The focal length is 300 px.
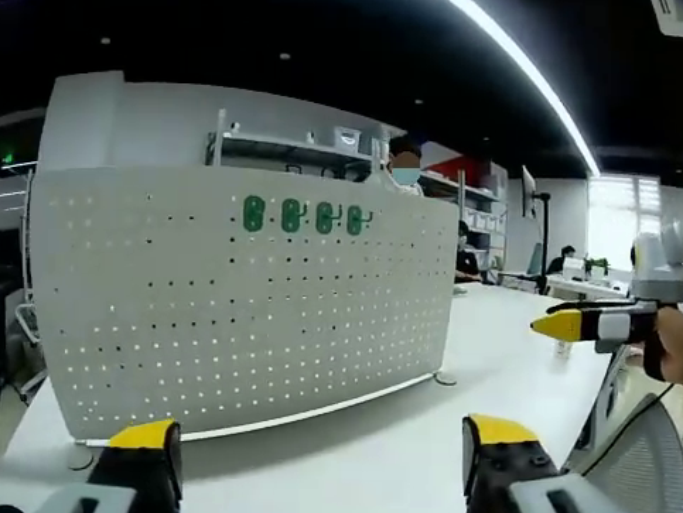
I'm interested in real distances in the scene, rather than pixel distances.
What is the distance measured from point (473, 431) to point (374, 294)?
0.392 metres

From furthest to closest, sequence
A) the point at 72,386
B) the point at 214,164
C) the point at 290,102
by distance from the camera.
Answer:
1. the point at 290,102
2. the point at 214,164
3. the point at 72,386

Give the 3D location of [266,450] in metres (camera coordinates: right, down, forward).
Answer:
(-0.099, 0.263, 0.337)

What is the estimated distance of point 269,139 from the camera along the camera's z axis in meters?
2.281

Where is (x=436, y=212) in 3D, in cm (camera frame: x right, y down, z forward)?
(18.1, -8.5, 54.8)

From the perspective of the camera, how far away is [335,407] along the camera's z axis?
0.467 metres

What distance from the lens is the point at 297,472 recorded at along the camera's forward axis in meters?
0.299

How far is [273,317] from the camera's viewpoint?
1.272 ft

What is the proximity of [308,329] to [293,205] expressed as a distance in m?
0.177

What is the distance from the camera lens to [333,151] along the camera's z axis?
2.661 metres

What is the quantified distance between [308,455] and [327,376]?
0.136 meters

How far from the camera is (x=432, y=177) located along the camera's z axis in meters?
3.384

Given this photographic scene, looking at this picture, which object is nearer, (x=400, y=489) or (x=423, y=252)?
(x=400, y=489)

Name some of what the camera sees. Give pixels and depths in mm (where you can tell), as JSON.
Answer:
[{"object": "white table", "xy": [328, 503], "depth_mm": 251}, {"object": "white perforated mounting plate", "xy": [236, 313], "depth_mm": 360}, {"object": "mesh office chair", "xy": [646, 482]}]

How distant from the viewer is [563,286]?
2.600 m

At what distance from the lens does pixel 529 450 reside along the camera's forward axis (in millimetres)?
68

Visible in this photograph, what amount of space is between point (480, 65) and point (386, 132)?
136.6cm

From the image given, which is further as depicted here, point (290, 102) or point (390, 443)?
point (290, 102)
